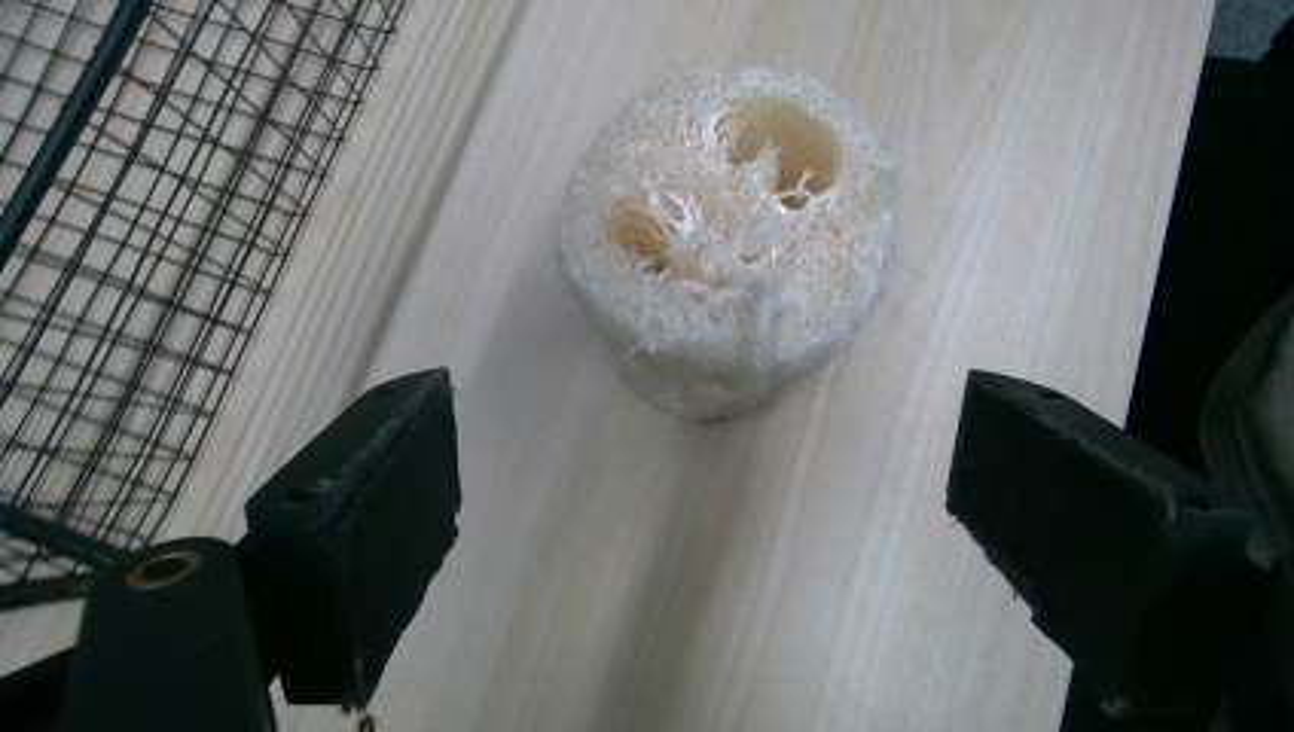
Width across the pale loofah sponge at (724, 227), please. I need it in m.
about 0.058 meters
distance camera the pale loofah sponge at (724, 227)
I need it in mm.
about 113 millimeters
